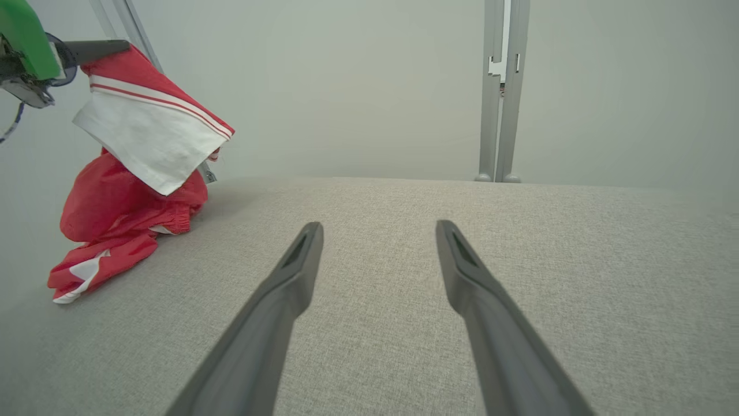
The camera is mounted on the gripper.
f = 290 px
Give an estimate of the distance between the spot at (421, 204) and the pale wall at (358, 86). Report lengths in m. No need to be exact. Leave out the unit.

0.44

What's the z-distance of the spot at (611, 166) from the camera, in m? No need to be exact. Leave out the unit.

0.59

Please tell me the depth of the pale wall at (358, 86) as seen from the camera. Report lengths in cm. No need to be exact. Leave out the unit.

70

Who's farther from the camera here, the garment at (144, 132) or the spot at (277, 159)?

spot at (277, 159)

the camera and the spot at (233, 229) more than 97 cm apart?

No

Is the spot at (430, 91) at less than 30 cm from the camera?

No

